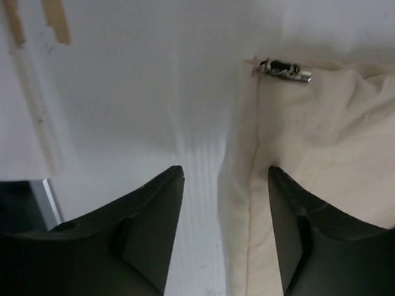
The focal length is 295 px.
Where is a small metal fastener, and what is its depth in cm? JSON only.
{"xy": [285, 70], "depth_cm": 13.3}
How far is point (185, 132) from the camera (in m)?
0.16
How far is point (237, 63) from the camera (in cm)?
14.3
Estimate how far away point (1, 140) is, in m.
0.15
